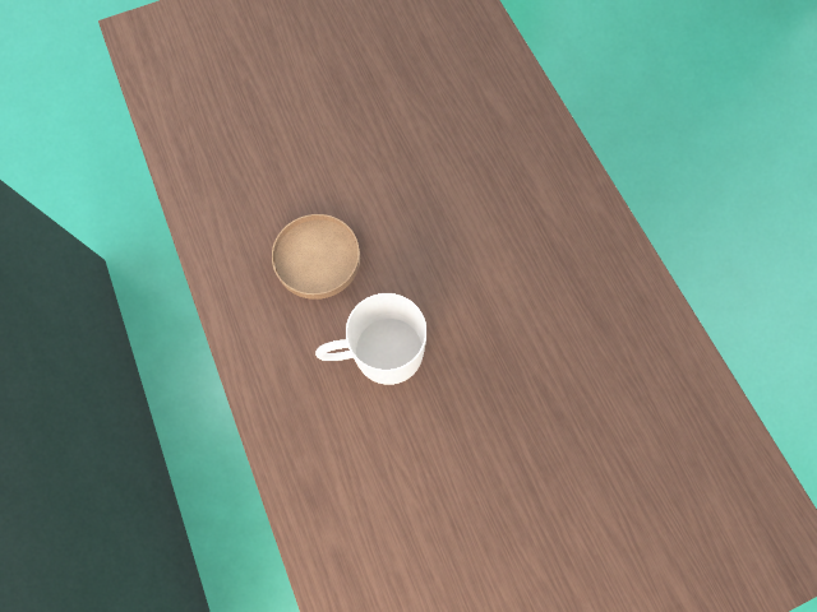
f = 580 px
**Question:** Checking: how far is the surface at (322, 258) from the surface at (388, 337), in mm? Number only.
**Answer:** 144

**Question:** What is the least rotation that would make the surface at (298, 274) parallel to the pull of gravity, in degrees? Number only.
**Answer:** 90

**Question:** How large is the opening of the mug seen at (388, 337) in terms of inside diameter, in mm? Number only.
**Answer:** 89

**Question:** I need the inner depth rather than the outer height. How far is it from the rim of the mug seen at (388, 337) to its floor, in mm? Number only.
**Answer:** 91

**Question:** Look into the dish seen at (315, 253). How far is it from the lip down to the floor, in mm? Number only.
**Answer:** 13

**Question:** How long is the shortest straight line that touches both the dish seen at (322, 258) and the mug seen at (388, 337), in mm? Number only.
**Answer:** 60

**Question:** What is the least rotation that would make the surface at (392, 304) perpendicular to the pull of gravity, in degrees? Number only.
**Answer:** 89

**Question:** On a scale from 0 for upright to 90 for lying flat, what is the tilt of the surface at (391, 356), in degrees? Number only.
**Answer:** 90

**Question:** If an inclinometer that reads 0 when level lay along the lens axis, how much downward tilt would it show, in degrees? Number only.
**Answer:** 72

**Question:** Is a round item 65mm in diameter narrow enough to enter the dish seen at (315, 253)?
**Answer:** yep

